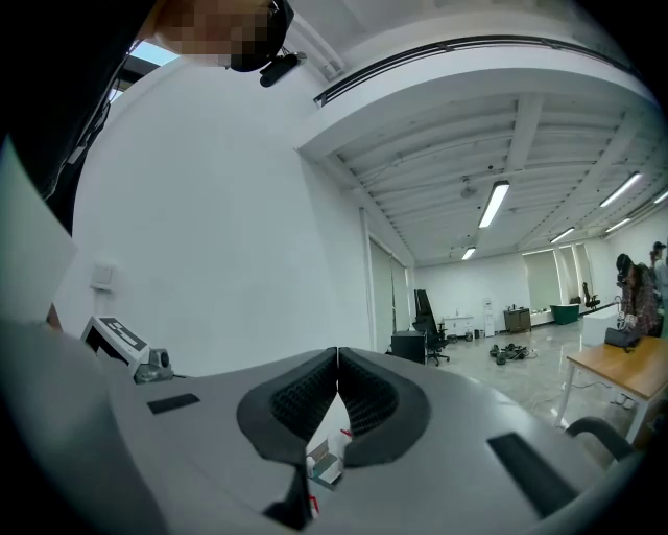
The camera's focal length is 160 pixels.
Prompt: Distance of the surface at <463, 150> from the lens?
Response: Looks like 114.9cm.

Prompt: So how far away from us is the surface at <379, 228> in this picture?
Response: The camera is 257.4cm from the surface at <379, 228>.

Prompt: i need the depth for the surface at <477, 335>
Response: 365.2cm.

